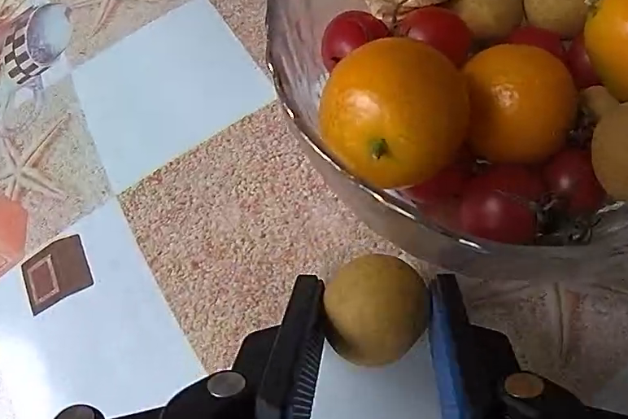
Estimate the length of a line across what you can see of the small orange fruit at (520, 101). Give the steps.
Actual size ≈ 2.9 cm
Endpoints: (517, 44), (524, 163)
Apparent size = sqrt((524 - 517)^2 + (163 - 44)^2) = 119 px
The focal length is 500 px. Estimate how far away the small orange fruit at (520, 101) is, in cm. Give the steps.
Depth = focal length * actual size / apparent size = 500 * 2.9 / 119 = 12.2 cm
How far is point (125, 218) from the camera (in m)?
0.139
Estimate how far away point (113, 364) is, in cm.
11.8
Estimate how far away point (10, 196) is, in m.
0.142
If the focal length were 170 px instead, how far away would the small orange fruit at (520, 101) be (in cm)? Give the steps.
Depth = focal length * actual size / apparent size = 170 * 2.9 / 119 = 4.1 cm
